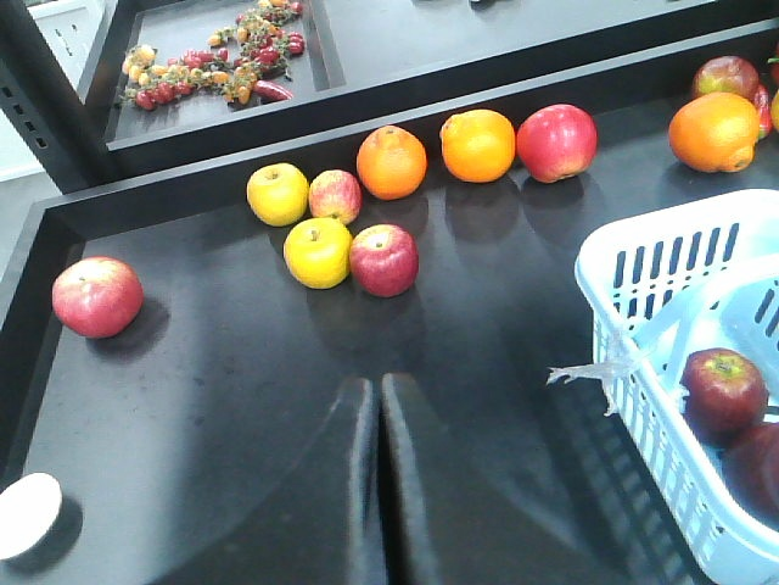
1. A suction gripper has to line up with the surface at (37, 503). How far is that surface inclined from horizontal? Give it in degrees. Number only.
20
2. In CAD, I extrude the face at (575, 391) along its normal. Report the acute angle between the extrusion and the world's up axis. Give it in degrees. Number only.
0
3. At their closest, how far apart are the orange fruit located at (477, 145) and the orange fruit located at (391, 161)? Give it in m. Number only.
0.020
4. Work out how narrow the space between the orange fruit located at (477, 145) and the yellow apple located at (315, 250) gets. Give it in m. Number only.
0.165
